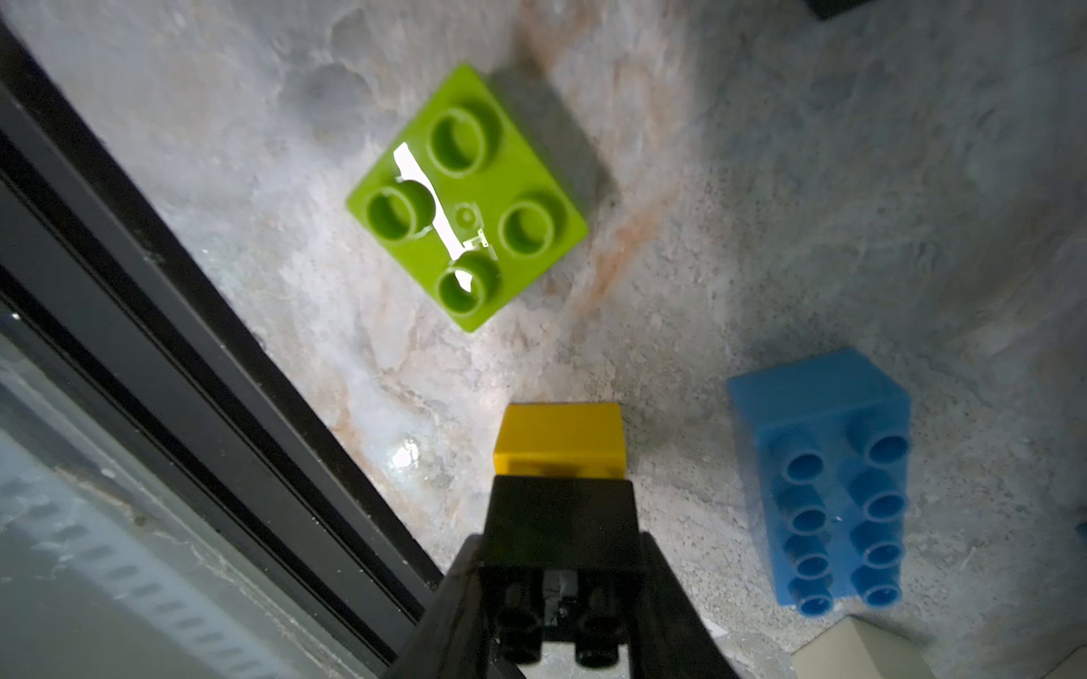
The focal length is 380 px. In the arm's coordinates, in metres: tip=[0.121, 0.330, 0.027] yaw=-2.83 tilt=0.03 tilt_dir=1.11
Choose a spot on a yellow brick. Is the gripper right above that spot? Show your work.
Yellow brick: pixel (557, 438)
Where the gripper would land: (555, 553)
Error right in the image ≈ 0.000 m
Error up in the image ≈ 0.024 m
Image right, in the arm's axes = (cos(yaw), sin(yaw)) = (cos(-2.83), sin(-2.83)) = (-0.952, -0.307)
Image up, in the arm's axes = (-sin(yaw), cos(yaw)) = (0.307, -0.952)
Move = error right * image right + error up * image up = 0.000 * (-0.952, -0.307) + 0.024 * (0.307, -0.952) = (0.007, -0.023) m
New position = tip + move = (0.121, 0.330) + (0.007, -0.023) = (0.128, 0.307) m
Distance to move = sqrt(0.007^2 + (-0.023)^2) = 0.024 m
Lined up (within 0.02 m)? 0.024 >= 0.02, so no
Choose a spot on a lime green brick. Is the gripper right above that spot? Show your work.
Lime green brick: pixel (467, 198)
Where the gripper would land: (555, 553)
Error right in the image ≈ -0.015 m
Error up in the image ≈ 0.078 m
Image right, in the arm's axes = (cos(yaw), sin(yaw)) = (cos(-2.83), sin(-2.83)) = (-0.952, -0.307)
Image up, in the arm's axes = (-sin(yaw), cos(yaw)) = (0.307, -0.952)
Move = error right * image right + error up * image up = -0.015 * (-0.952, -0.307) + 0.078 * (0.307, -0.952) = (0.038, -0.070) m
New position = tip + move = (0.121, 0.330) + (0.038, -0.070) = (0.159, 0.260) m
Distance to move = sqrt(0.038^2 + (-0.070)^2) = 0.080 m
Lined up (within 0.02 m)? 0.080 >= 0.02, so no
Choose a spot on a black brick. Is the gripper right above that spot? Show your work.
Black brick: pixel (560, 518)
Where the gripper would land: (555, 553)
Error right in the image ≈ 0.001 m
Error up in the image ≈ 0.022 m
Image right, in the arm's axes = (cos(yaw), sin(yaw)) = (cos(-2.83), sin(-2.83)) = (-0.952, -0.307)
Image up, in the arm's axes = (-sin(yaw), cos(yaw)) = (0.307, -0.952)
Move = error right * image right + error up * image up = 0.001 * (-0.952, -0.307) + 0.022 * (0.307, -0.952) = (0.006, -0.021) m
New position = tip + move = (0.121, 0.330) + (0.006, -0.021) = (0.127, 0.309) m
Distance to move = sqrt(0.006^2 + (-0.021)^2) = 0.022 m
Lined up (within 0.02 m)? 0.022 >= 0.02, so no
